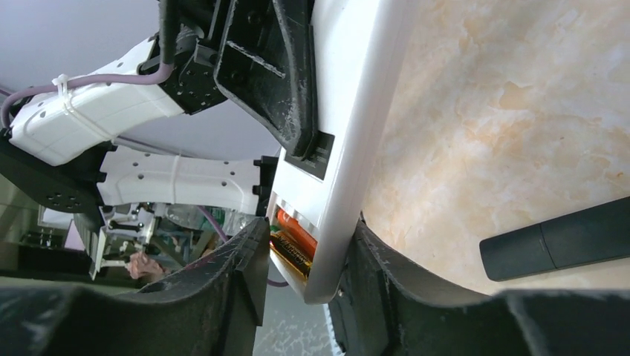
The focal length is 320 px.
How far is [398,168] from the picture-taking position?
440 millimetres

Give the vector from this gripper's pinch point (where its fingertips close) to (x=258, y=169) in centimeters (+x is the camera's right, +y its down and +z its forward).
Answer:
(-7.5, -3.5, 29.6)

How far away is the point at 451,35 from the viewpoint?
0.419 meters

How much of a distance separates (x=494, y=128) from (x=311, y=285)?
29.8 centimetres

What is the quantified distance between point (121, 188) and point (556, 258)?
1.479ft

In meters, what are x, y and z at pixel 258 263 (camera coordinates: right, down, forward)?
(-0.017, 0.025, 0.097)

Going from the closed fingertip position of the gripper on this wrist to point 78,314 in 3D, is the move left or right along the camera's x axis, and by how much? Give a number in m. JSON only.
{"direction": "left", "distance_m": 0.020}

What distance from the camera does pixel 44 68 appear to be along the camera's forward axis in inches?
22.87

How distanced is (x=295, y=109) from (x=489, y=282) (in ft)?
0.890

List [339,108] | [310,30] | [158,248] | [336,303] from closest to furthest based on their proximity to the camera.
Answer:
[339,108], [310,30], [336,303], [158,248]

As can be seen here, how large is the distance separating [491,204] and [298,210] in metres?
0.256

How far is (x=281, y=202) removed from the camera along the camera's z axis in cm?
14.8

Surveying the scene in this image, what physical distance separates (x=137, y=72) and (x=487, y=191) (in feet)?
1.130

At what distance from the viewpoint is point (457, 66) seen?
0.397m

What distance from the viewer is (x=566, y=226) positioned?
0.247 m

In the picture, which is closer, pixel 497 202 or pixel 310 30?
pixel 310 30

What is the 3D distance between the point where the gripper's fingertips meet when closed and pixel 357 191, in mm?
42

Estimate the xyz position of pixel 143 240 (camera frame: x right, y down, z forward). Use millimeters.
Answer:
(-1587, 558, 2942)

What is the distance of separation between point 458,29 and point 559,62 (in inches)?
6.01

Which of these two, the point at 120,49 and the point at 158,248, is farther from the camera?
the point at 158,248

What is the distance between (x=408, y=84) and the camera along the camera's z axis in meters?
0.467

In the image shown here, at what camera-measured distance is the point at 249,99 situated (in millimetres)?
160

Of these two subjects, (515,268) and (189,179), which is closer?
(515,268)

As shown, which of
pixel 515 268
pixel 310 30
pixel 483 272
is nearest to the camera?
pixel 310 30

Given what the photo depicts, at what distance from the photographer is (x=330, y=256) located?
0.390ft

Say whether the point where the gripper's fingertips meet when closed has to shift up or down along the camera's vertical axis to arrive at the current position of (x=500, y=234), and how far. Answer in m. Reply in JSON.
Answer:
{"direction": "down", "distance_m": 0.029}

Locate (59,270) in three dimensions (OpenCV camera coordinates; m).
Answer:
(-2.878, 1.017, 3.575)
